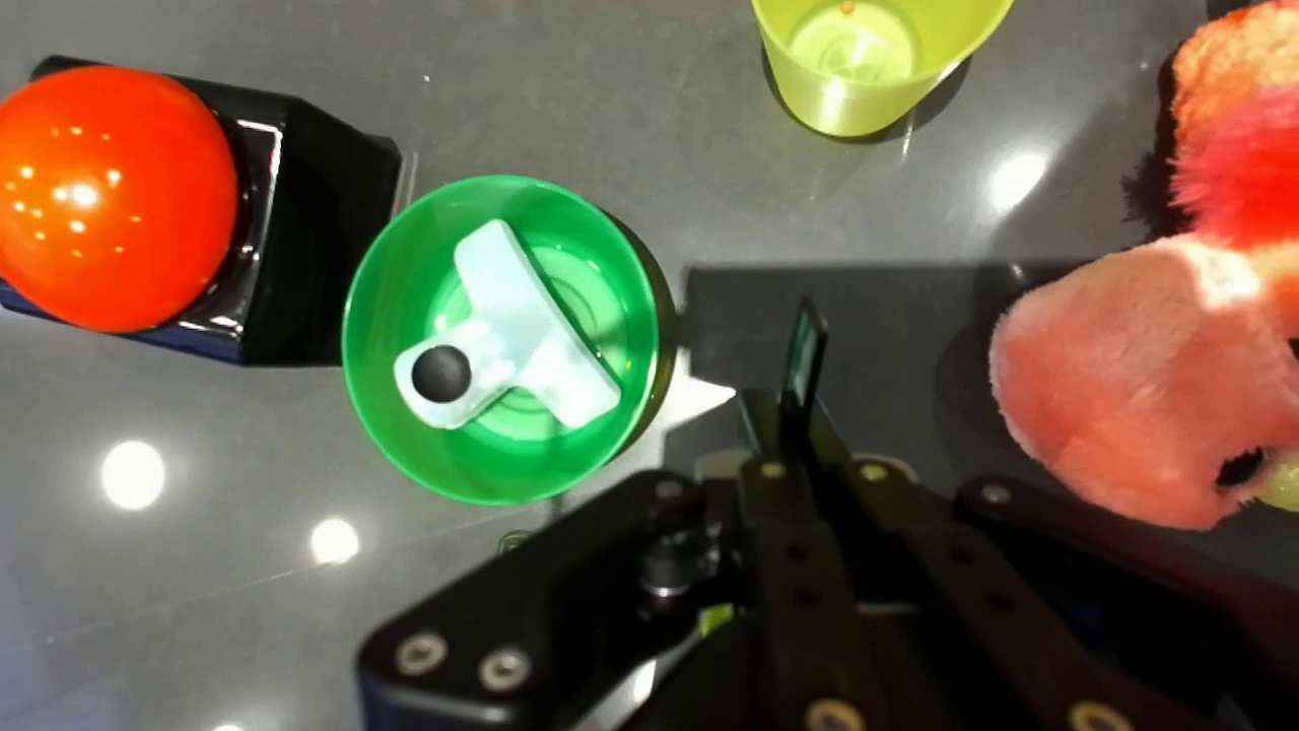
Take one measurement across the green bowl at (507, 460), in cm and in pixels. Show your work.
True size ≈ 12.0 cm
Edge pixels: (500, 176), (500, 504)
Size in pixels = 504 − 176 = 328 px
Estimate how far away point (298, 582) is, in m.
0.340
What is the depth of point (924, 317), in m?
0.292
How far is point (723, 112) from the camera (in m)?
0.305
